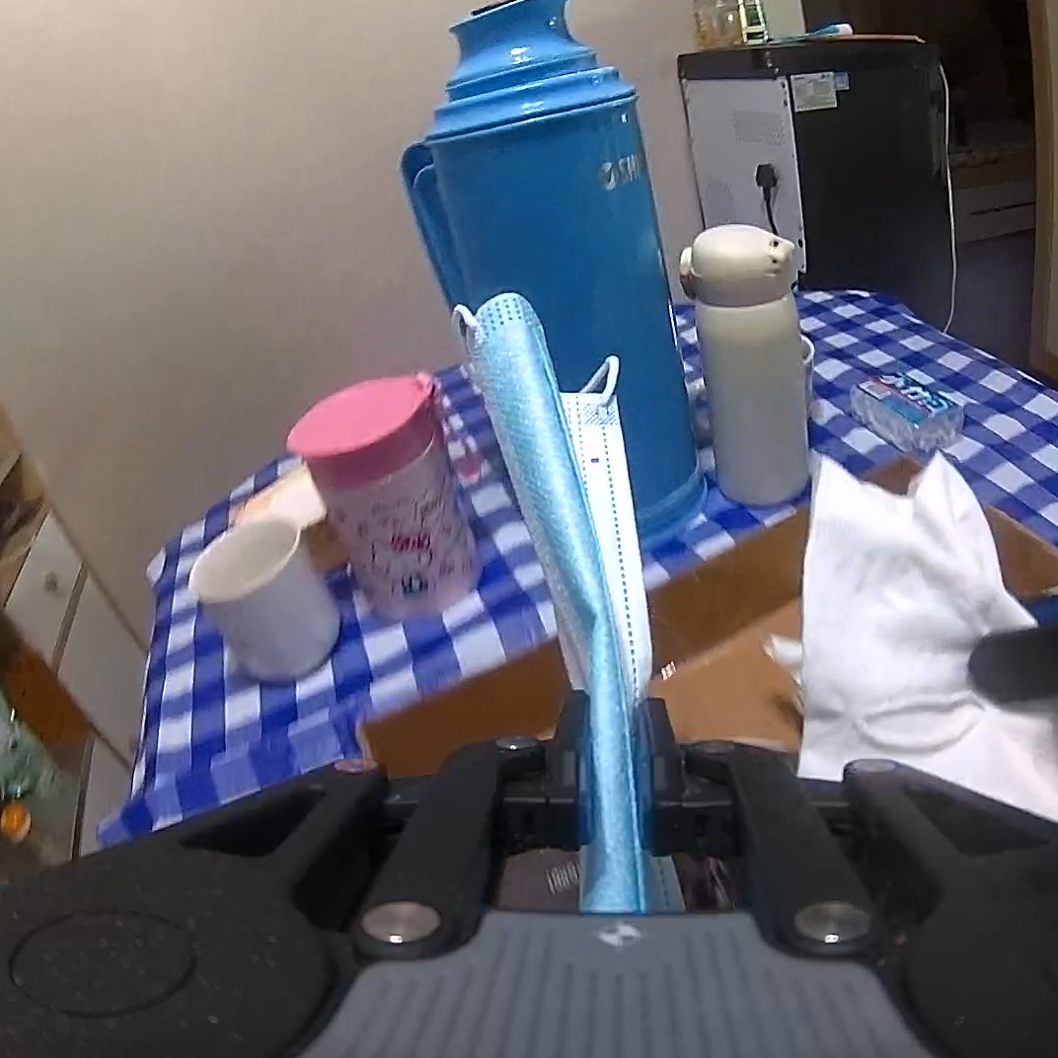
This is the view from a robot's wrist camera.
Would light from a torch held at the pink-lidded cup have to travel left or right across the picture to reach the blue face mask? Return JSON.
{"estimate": "right"}
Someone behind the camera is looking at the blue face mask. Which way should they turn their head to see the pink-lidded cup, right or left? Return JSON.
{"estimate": "left"}
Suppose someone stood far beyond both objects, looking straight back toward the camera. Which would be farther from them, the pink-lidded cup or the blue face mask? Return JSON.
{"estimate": "the blue face mask"}
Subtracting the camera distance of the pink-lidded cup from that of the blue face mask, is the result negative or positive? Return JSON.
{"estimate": "negative"}
